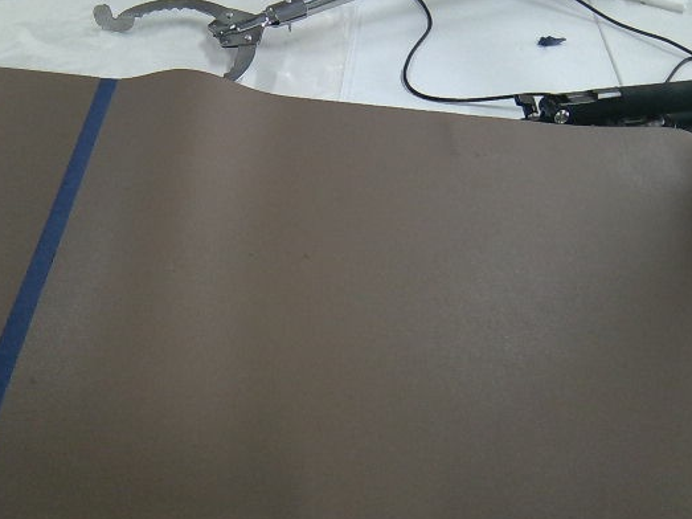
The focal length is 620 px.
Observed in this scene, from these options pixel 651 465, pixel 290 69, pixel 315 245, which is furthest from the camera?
pixel 290 69

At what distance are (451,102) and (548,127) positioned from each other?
0.185 meters

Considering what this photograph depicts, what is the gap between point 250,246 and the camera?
0.983 ft

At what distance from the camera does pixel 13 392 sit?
0.242 m

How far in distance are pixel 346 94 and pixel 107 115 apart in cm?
24.9

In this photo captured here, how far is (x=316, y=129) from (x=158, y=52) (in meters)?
0.258

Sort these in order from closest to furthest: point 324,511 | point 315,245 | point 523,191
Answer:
point 324,511, point 315,245, point 523,191

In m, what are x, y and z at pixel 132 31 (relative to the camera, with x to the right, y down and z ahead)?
(-0.191, -0.205, 0.552)

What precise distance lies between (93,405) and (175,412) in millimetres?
33

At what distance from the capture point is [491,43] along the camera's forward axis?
61.3cm

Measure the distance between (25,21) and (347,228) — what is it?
1.371 ft

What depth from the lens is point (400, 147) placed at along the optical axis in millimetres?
354

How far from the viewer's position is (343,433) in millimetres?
250

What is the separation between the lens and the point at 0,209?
294 mm

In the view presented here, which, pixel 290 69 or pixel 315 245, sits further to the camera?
pixel 290 69

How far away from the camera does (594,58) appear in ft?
2.024

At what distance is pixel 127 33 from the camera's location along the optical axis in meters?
0.549

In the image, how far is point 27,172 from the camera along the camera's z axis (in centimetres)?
31.0

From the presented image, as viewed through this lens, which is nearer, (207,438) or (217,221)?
(207,438)

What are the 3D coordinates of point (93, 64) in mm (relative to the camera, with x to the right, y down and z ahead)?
(-215, -166, 521)

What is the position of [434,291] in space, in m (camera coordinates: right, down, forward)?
(0.043, 0.016, 0.298)

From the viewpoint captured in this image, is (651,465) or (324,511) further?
(651,465)

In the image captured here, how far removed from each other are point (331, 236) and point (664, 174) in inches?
8.10
